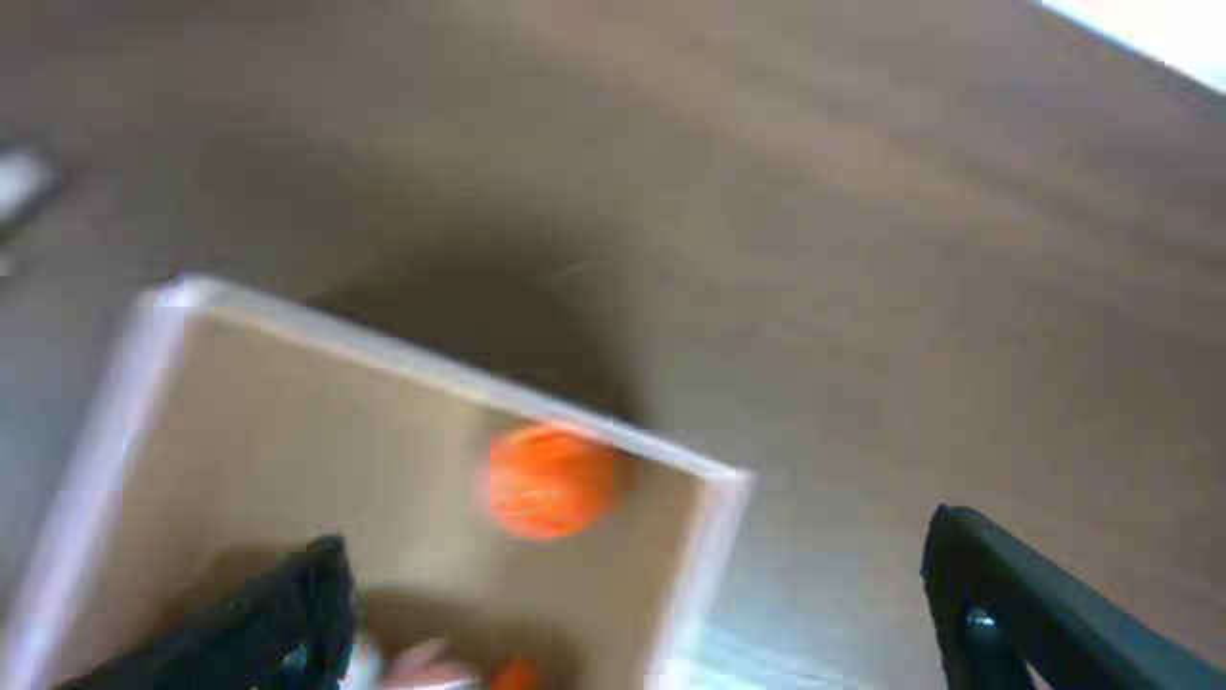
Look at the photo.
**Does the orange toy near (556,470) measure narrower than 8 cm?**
Yes

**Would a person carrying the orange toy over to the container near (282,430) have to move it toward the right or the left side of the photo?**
Left

